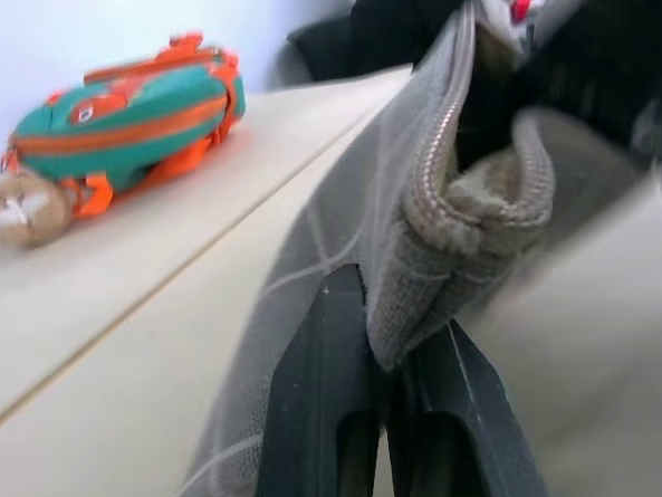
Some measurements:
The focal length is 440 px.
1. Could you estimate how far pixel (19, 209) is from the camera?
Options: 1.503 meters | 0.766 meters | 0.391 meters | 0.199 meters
0.391 meters
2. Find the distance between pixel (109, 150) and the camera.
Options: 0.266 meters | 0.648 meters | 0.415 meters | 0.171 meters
0.415 meters
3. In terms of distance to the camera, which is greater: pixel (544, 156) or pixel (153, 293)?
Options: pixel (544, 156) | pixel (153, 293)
pixel (153, 293)
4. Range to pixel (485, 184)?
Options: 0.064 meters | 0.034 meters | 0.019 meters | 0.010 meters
0.064 meters
